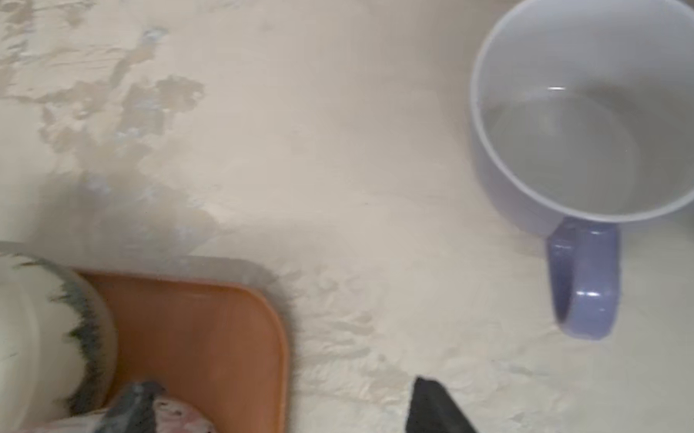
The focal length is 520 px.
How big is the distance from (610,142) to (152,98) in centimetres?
26.6

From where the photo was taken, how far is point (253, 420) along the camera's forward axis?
278 mm

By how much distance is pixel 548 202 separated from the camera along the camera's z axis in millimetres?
193

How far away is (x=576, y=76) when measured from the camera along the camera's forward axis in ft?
0.890

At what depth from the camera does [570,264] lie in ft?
0.778

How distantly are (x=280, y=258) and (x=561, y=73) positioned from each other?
0.173 meters

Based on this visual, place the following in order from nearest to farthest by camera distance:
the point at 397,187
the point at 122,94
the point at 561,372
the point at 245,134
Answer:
the point at 561,372
the point at 397,187
the point at 245,134
the point at 122,94

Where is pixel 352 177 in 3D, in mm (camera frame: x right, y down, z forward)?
(1, -22, 294)

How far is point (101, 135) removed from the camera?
12.93 inches

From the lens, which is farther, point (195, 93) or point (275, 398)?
point (195, 93)

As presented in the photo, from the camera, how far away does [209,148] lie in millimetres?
312

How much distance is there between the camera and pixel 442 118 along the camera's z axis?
290mm

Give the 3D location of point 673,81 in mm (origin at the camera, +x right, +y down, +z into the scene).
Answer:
(132, -54, 225)

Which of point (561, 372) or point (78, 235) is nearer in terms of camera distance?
point (561, 372)

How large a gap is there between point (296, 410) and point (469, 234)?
0.394ft

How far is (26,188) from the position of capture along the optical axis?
33.2 centimetres

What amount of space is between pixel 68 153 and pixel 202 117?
0.328 feet

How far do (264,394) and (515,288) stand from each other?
134mm

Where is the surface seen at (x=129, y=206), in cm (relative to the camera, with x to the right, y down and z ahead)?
(-13.8, -0.6, 31.6)

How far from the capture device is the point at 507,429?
263 mm

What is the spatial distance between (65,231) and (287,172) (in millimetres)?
151

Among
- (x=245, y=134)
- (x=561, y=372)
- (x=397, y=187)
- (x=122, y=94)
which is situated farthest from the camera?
(x=122, y=94)

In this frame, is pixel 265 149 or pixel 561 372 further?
pixel 265 149
